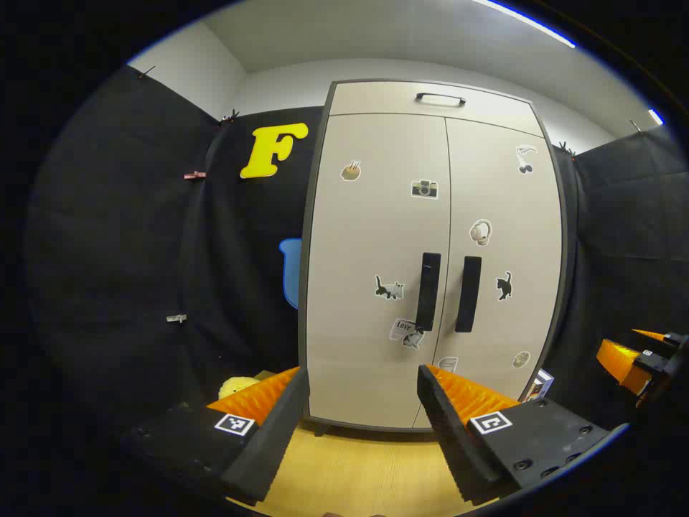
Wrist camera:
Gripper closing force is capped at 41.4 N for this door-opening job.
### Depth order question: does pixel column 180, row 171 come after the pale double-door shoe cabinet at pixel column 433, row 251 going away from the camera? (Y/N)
Y

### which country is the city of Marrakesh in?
Morocco

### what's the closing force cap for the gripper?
The gripper closing force is capped at 41.4 N.

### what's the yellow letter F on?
The yellow F is on the black curtain to the left of the cabinet.

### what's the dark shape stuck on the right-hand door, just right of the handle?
A black cat sticker.

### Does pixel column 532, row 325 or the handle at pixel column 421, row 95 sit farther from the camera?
handle at pixel column 421, row 95

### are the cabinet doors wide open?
No, they're shut.

